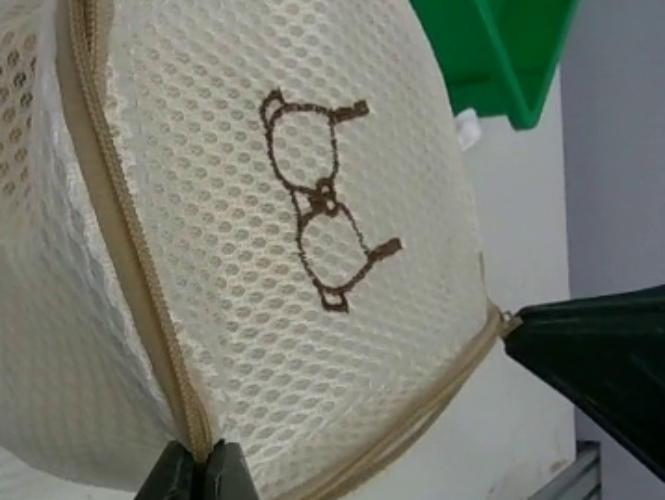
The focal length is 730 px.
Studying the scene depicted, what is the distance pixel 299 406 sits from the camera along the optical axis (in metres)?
0.17

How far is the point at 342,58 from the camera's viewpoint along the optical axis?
19.3 centimetres

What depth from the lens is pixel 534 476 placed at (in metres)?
0.65

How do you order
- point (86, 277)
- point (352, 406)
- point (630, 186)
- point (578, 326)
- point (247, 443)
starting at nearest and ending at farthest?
point (86, 277)
point (247, 443)
point (352, 406)
point (578, 326)
point (630, 186)

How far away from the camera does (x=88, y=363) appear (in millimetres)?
145

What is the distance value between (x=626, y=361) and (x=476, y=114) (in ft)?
1.01

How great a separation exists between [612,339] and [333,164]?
0.388ft

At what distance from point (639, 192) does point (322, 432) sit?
0.66 meters

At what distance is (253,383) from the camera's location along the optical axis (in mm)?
159

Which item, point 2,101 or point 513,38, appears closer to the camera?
point 2,101

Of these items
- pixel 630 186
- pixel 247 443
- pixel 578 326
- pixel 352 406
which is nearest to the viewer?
pixel 247 443

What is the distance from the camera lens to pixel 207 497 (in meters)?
0.11

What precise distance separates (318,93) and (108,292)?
3.20 inches

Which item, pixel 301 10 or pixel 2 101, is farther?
pixel 301 10

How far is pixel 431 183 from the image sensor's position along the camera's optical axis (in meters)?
0.22

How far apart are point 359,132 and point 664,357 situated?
12.8cm

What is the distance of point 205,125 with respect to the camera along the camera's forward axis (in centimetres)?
16.0

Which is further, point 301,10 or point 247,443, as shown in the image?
point 301,10

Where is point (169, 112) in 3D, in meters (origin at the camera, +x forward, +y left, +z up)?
(0.152, 0.034, 0.029)

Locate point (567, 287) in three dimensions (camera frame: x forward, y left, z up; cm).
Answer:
(74.2, -23.0, -3.8)

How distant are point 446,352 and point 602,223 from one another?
1.988 ft

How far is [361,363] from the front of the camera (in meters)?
0.19

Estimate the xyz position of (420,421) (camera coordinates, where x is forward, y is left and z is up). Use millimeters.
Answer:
(205, -25, -48)
